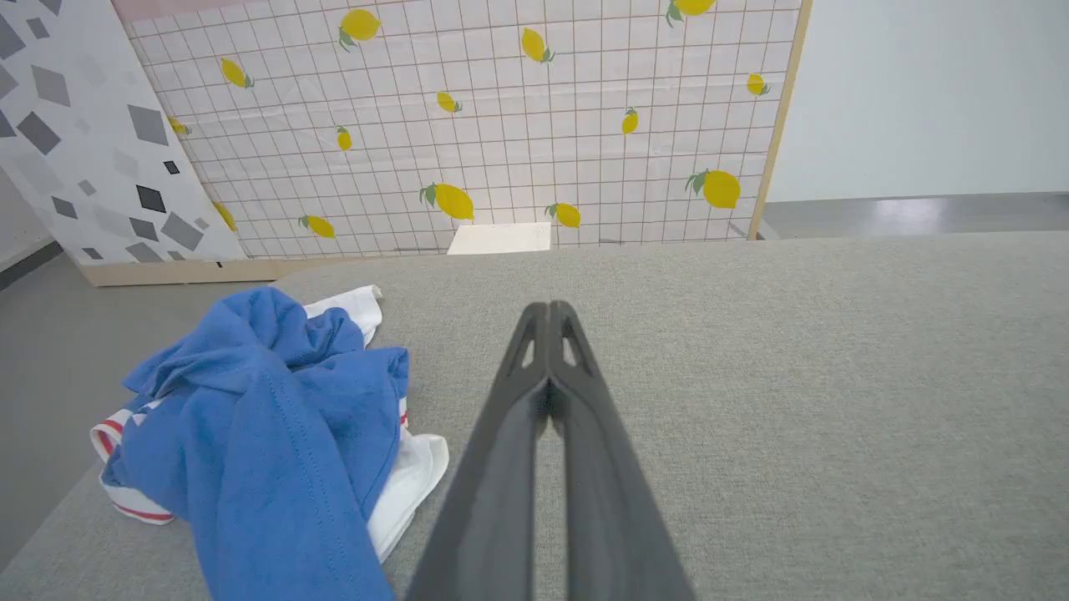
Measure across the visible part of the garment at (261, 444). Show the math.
Actual size ≈ 14.9 cm
Opposite edges: (121, 435), (395, 453)
Size in the image = sqrt((395 - 121)^2 + (453 - 435)^2) = 275 px
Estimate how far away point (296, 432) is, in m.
0.196
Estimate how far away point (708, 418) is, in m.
0.243
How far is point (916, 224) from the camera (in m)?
1.109
